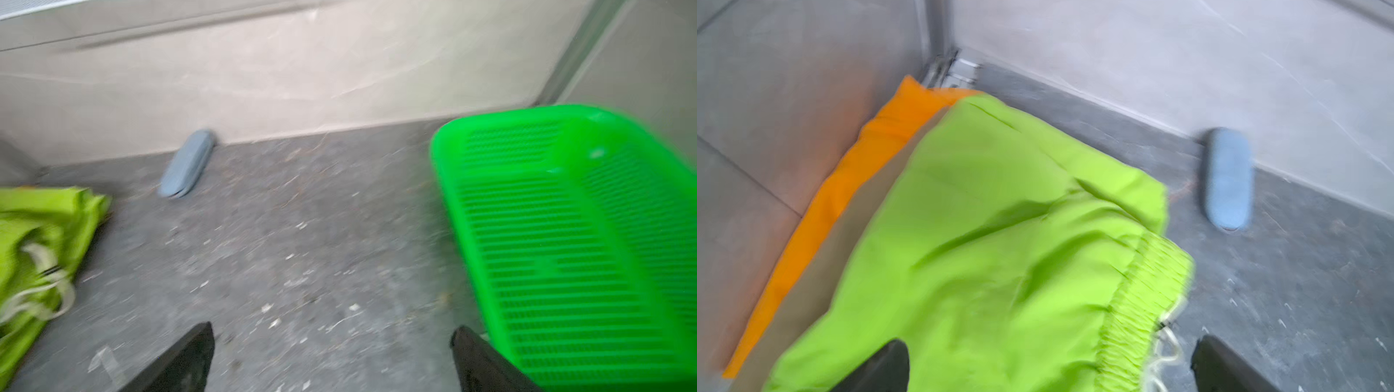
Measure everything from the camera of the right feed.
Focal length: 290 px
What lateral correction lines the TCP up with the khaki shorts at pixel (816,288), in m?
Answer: 0.16 m to the left
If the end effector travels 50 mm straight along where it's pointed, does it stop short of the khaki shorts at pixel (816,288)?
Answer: yes
